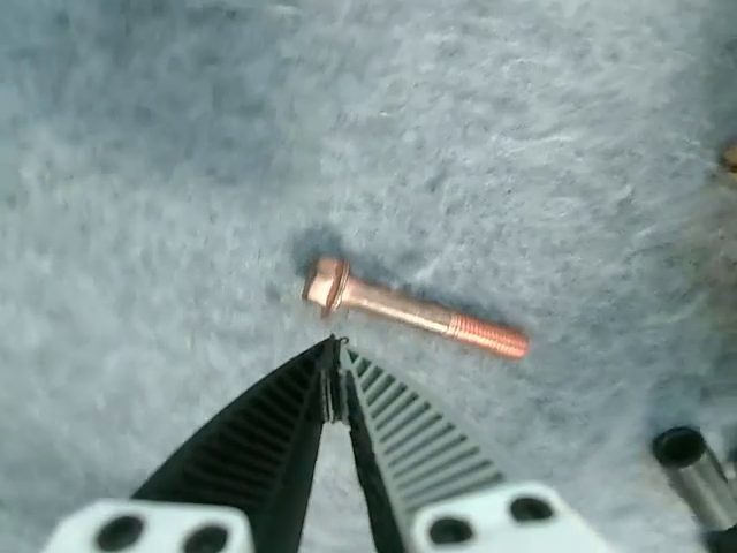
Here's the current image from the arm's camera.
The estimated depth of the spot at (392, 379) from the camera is 113 mm.
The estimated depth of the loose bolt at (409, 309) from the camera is 170 mm.
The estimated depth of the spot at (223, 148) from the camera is 156 mm.
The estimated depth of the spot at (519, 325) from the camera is 175 mm.
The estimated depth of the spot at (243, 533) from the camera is 71 mm.
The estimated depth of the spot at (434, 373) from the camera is 178 mm.
